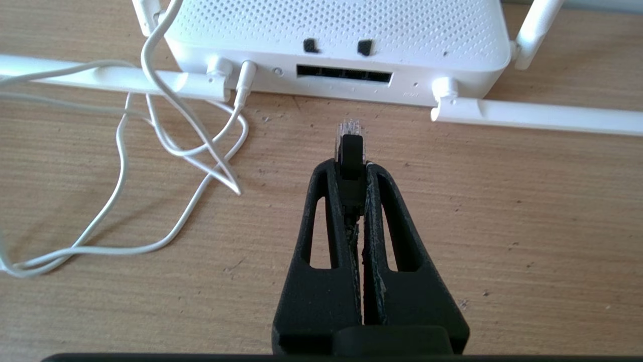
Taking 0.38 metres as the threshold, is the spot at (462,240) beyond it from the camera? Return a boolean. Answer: False
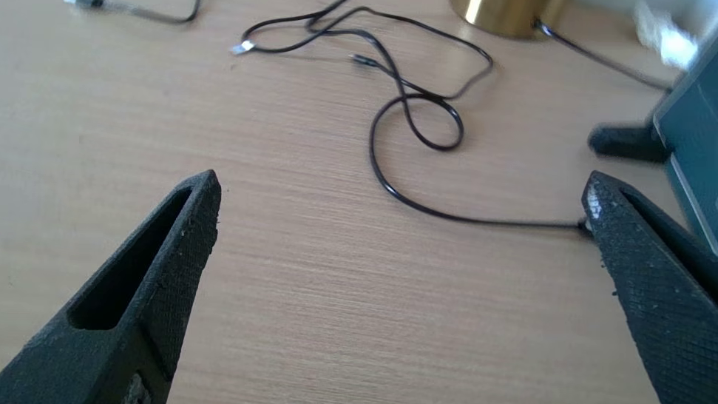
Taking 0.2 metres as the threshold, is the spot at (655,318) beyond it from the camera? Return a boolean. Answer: False
